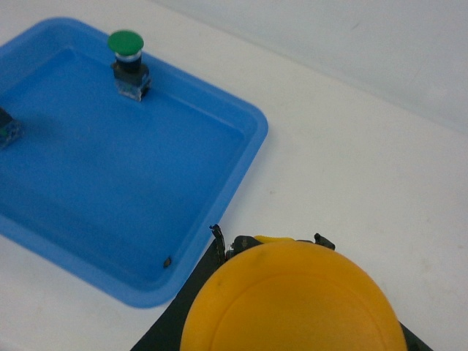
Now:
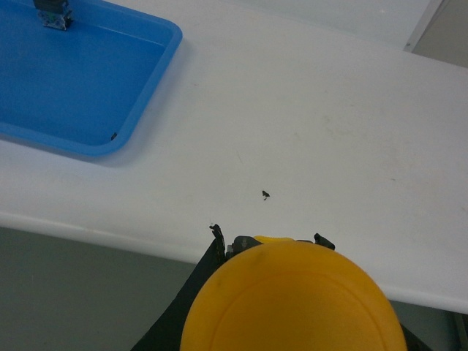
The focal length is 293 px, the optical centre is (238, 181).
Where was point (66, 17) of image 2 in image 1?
[144, 87]
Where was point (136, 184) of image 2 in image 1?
hidden
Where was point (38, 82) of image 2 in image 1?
[99, 169]
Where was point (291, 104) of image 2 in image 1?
[382, 233]
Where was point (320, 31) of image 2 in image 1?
[430, 124]
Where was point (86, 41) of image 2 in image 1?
[160, 116]
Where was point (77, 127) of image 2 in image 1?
[128, 240]
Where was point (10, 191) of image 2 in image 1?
[40, 324]
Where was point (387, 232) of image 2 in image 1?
out of view
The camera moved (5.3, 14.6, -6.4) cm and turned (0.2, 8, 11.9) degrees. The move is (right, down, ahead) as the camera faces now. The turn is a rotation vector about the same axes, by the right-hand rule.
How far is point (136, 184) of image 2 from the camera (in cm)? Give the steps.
Match in image 1: hidden, so can't triangulate
Depth by eye ~ 31.4 cm
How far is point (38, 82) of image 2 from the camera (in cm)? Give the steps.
Match in image 1: (99, 169)
Lens distortion: small
Corrected for the turn = (99, 169) rotated by (-0.2, -8, -11.9) degrees = (46, 205)
Shift in y = 205 - 82 = 123 px
Pixels from centre = 205 - 181 = 24 px
Depth = (focal length * move down - pixels from centre * move ahead) / shift = (293 * 14.6 - 24 * (-6.4)) / 123 = (4277.8 - (-153.6)) / 123 = 4431.4 / 123 = 36.0 cm
